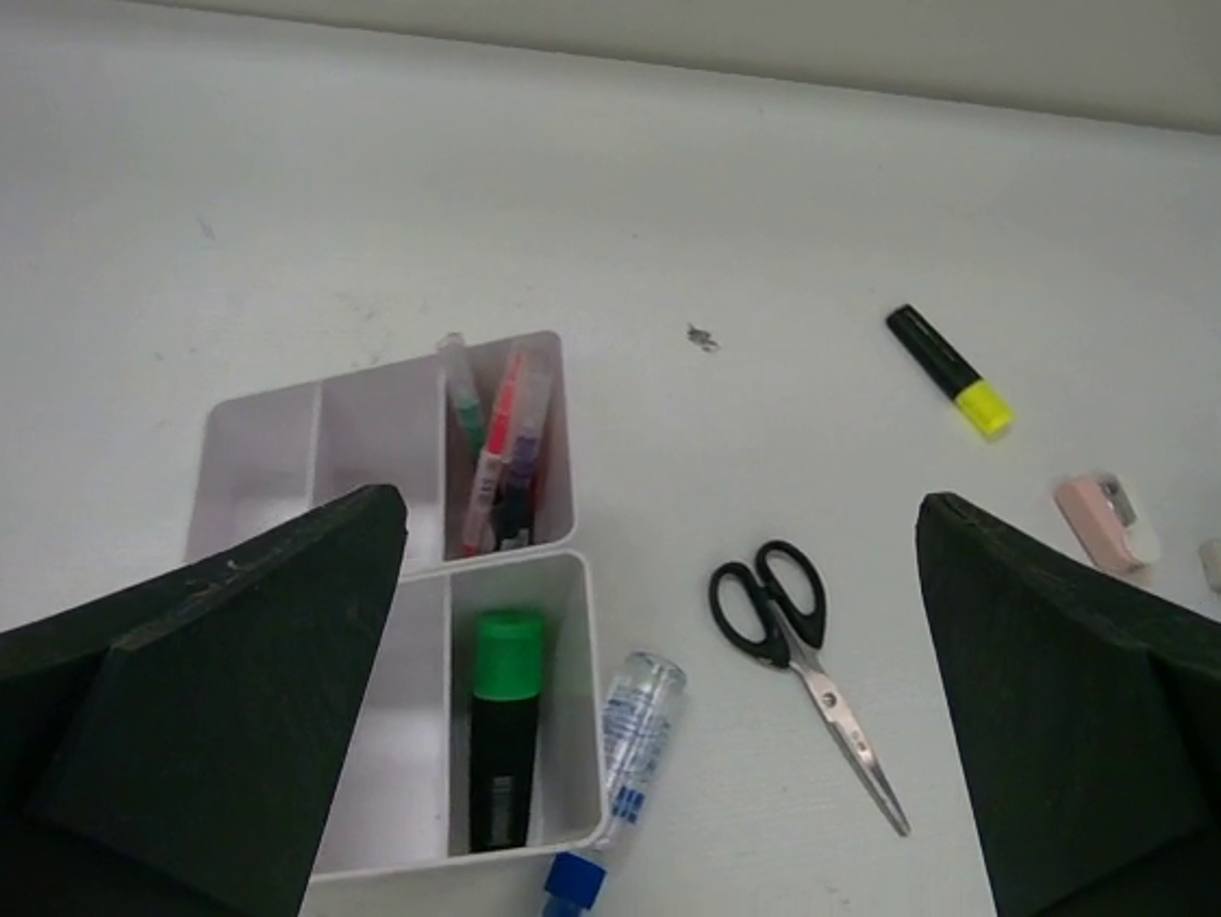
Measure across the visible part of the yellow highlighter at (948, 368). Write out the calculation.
True size ≈ 10.6 cm
Opposite edges: (895, 310), (1004, 431)
Apparent size = √((1004 - 895)² + (431 - 310)²) = 163 px
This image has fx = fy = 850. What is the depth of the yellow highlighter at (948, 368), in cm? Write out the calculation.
Depth = focal length × true size / apparent size = 850 × 10.6 / 163 = 55.3 cm
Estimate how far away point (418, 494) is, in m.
0.431
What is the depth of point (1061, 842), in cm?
9.2
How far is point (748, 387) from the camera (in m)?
0.523
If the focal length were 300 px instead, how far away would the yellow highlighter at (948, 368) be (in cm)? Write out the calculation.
Depth = focal length × true size / apparent size = 300 × 10.6 / 163 = 19.5 cm
